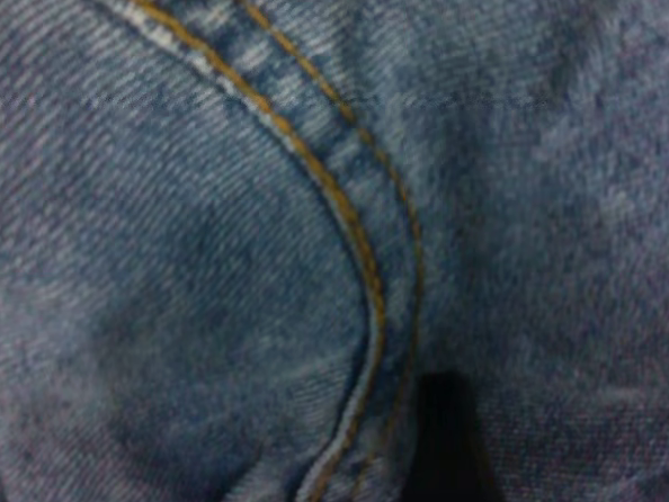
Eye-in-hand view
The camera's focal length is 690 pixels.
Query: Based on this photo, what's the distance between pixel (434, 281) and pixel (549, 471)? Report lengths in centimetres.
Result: They're about 3.7 cm apart.
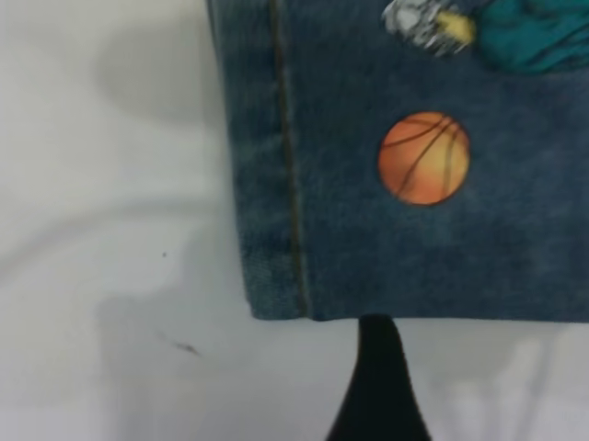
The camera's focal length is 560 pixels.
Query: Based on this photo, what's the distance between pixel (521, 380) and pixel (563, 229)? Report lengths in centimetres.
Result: They're about 5.5 cm apart.
